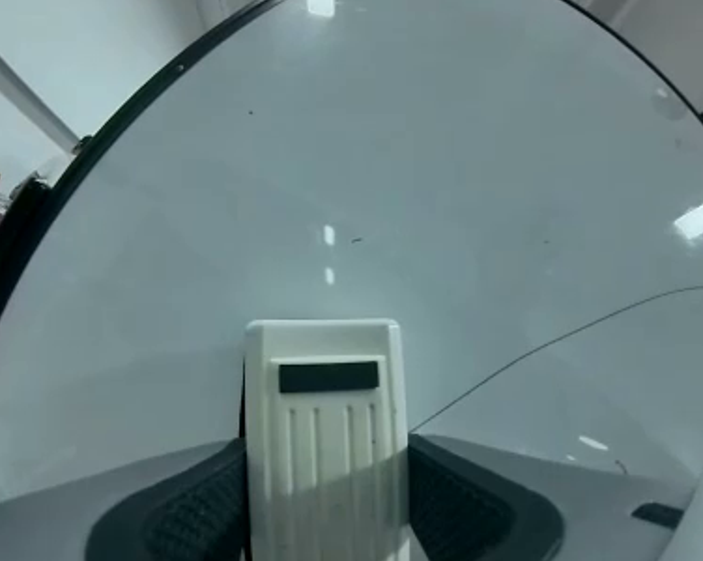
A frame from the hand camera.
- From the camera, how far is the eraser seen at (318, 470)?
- ~7.7cm.
